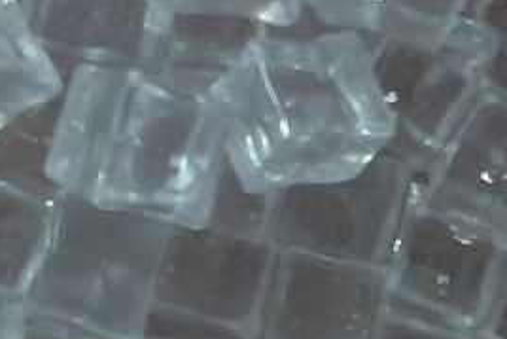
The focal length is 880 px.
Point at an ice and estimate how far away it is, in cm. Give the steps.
Location: (311, 114)
Edge pixels: (233, 118), (381, 99)
Apparent size = √((381 - 233)² + (118 - 99)²) = 149 px
Real size ≈ 2.6 cm
Distance = focal length × real size / apparent size = 880 × 2.6 / 149 = 15.4 cm
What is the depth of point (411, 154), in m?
0.16
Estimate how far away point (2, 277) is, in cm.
15.2
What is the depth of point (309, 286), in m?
0.17
